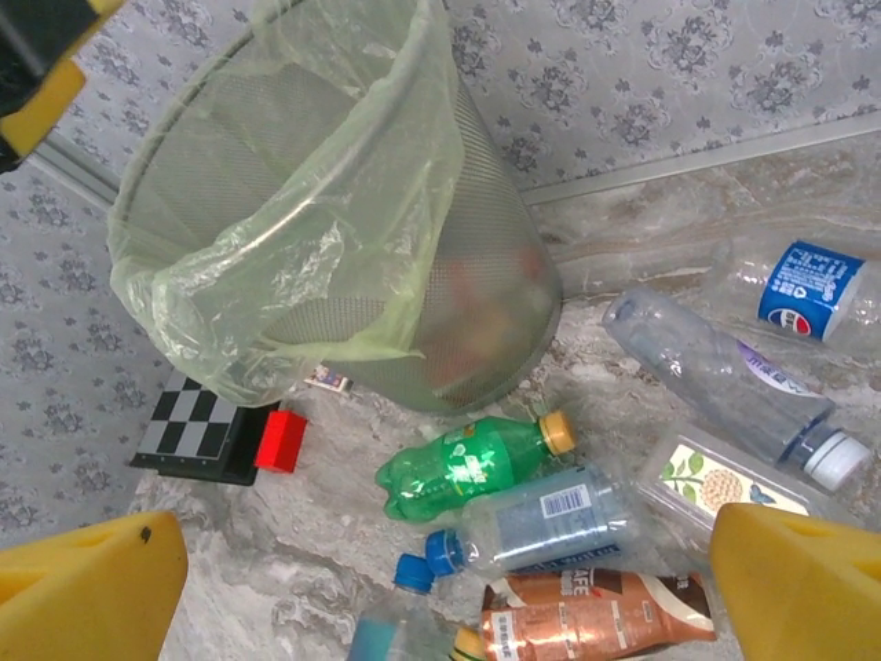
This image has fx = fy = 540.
Would pushing the white bottle located at (748, 398) toward the blue cap located at (415, 574) send it rightward in this image?
Answer:
no
Compared with the blue cap located at (415, 574), which side edge of the frame is the white bottle located at (748, 398) closer to, right or left?
Answer:
right
